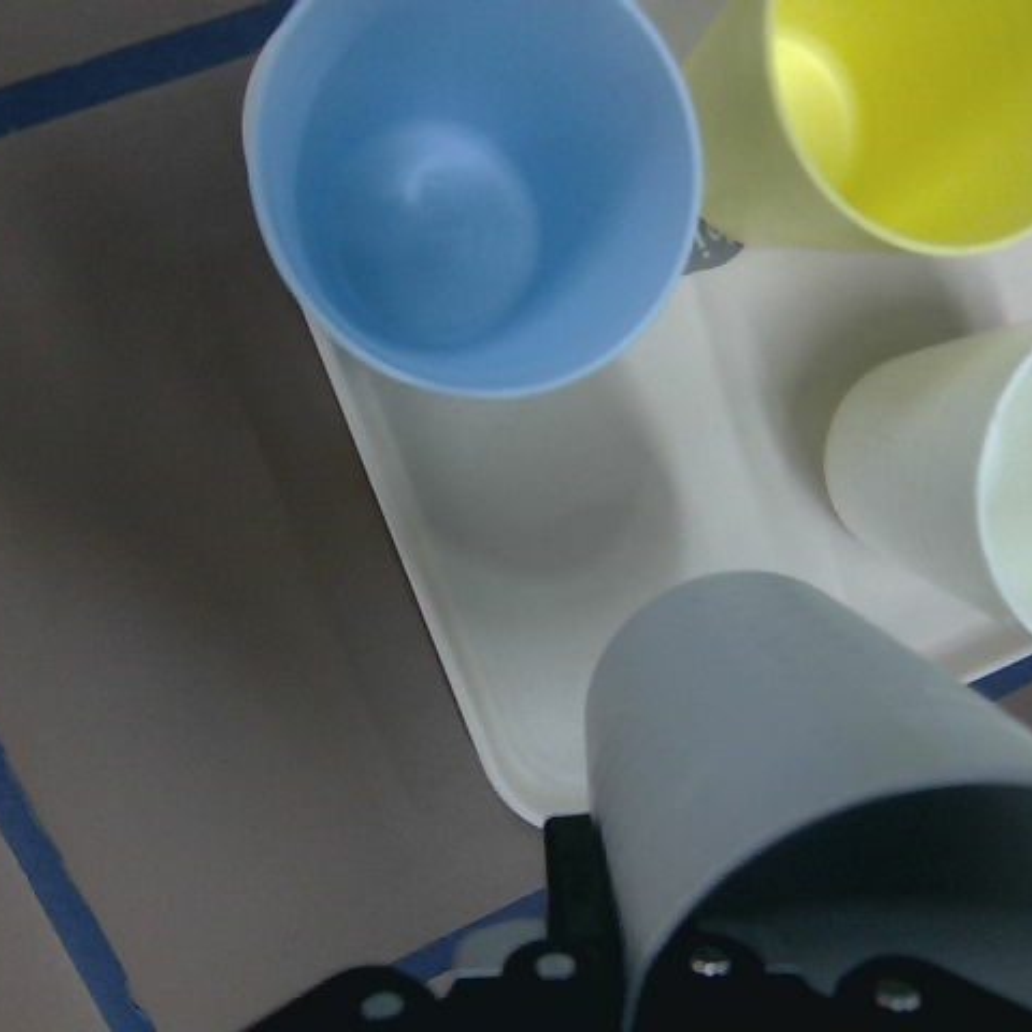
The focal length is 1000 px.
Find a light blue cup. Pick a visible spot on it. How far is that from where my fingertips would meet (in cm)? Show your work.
Where the fingertips would meet: pixel (603, 877), depth ≈ 16.0 cm
Light blue cup: pixel (474, 170), depth ≈ 23.9 cm
Forward = object depth - fingertip depth = 23.9 - 16.0 = 7.9 cm
Right of the fingertips ≈ -2.5 cm
Down from the fingertips ≈ -14.1 cm
Straight-line distance = √(forward² + right² + down²) = √(7.9² + (-2.5)² + (-14.1)²) = 16.4 cm
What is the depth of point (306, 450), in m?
0.246
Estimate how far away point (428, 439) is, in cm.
25.1
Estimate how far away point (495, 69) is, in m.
0.198
